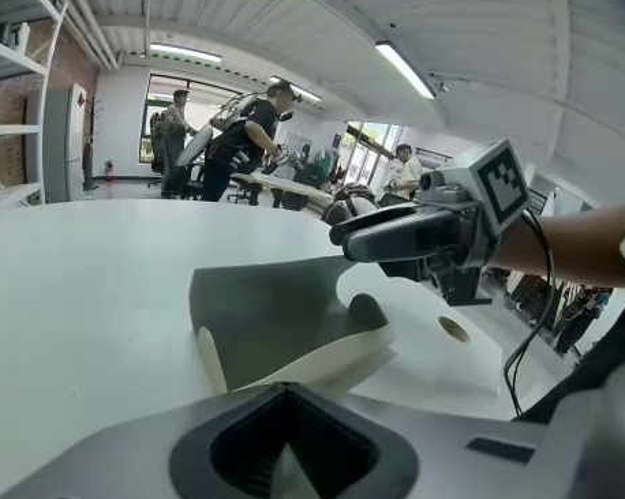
How far away does the spot at (180,207) sit from the point where this was shot in inches? No need to be exact. Answer in a sentence. Answer: The camera is 15 inches from the spot at (180,207).
Work out which of the spot at (426,393) and the spot at (148,269) is closer to the camera. Answer in a sentence. Answer: The spot at (426,393) is nearer.
Please tell me whether the spot at (206,183) or the spot at (208,100) is farther from the camera. Answer in a sentence. Answer: That would be the spot at (208,100).
What is the true 3D distance from the spot at (208,100) to the spot at (103,295) in inches? No need to be exact. Tell me briefly. Answer: About 227 inches.
Taking depth into account, what's the distance between the spot at (206,183) and the spot at (426,393) in inches? No need to be exact. Tell me briefly. Answer: Somewhere around 72 inches.
